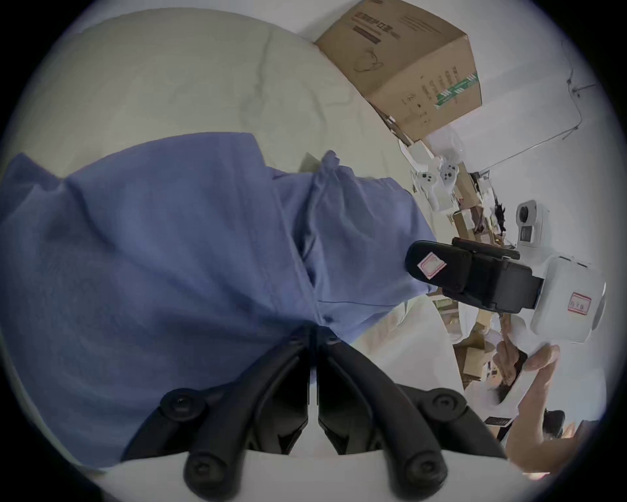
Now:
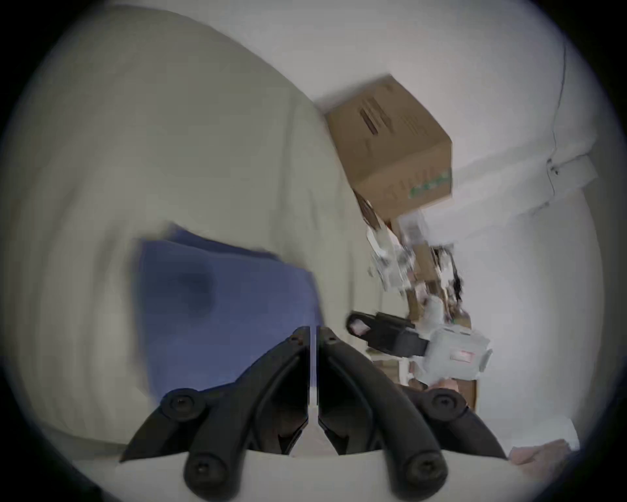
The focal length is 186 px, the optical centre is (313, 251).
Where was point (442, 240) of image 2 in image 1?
[476, 166]
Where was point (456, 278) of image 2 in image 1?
[497, 207]
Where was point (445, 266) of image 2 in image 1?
[485, 192]
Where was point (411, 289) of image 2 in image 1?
[460, 215]
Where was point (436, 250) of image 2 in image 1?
[473, 176]
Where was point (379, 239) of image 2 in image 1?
[414, 155]
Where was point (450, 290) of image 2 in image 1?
[493, 219]
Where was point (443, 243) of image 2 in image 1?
[478, 170]
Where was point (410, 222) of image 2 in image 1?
[443, 142]
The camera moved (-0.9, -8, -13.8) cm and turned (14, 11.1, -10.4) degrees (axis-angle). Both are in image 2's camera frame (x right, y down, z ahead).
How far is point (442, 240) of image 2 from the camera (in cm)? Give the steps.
In image 1: (476, 166)
Lens distortion: too large to triangulate
Depth by eye ≈ 244.4 cm
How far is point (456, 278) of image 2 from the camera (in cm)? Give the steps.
In image 1: (497, 207)
Lens distortion: too large to triangulate
Depth by eye ≈ 212.6 cm
